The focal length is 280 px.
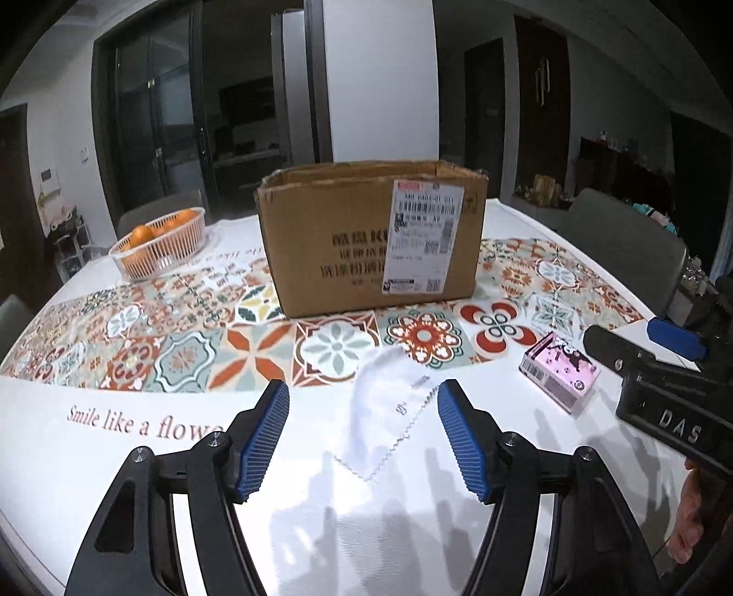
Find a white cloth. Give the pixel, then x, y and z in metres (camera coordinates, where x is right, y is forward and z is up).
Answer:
(383,414), at (0.017, 0.219, -0.083)

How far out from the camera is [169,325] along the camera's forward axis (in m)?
0.327

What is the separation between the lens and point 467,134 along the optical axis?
290.7cm

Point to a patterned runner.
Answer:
[193, 362]

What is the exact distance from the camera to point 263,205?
0.240 meters

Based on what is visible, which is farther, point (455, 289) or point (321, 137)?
point (321, 137)

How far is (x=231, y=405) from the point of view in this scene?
0.746 feet

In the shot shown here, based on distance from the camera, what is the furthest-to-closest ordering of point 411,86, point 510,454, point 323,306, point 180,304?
point 411,86, point 180,304, point 323,306, point 510,454

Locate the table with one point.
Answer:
[115,436]

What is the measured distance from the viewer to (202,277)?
43.3 cm

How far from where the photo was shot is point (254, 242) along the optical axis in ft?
1.767

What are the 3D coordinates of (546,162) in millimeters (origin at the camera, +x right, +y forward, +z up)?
(1781, 2029, 1458)

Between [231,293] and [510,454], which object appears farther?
[231,293]

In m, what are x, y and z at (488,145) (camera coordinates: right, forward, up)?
(1.395, 2.518, 1.852)

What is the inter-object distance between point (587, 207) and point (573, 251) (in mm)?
167

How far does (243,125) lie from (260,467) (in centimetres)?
390.0

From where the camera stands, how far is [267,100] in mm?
2573

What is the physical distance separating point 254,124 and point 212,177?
7.029ft

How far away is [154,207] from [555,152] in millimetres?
3120

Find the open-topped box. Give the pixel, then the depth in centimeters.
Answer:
[367,239], 27.4 centimeters

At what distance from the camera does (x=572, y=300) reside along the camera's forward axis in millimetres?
326
